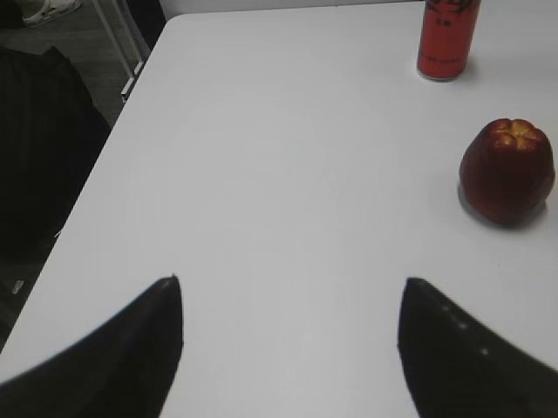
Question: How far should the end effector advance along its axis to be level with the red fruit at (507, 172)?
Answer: 21.1cm

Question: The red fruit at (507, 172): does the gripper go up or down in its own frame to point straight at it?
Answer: Down

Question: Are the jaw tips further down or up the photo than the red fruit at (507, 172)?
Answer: Down

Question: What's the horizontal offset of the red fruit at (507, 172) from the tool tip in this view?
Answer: Right by 16.8cm

